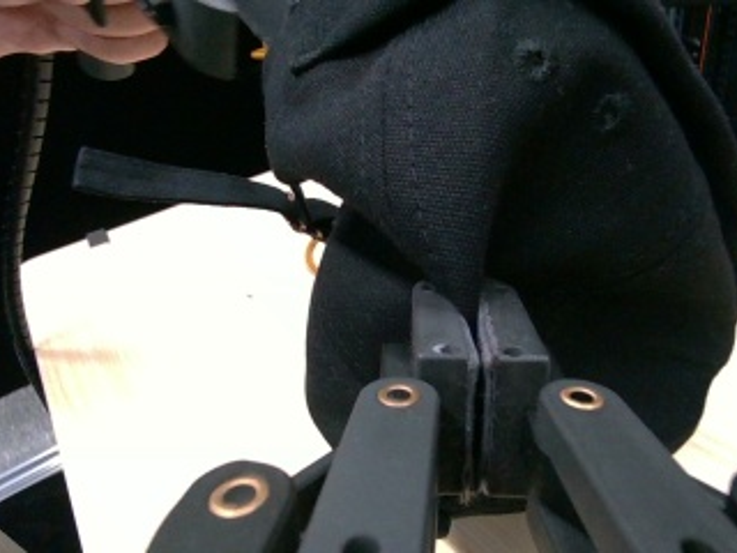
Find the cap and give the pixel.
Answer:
x=521, y=162
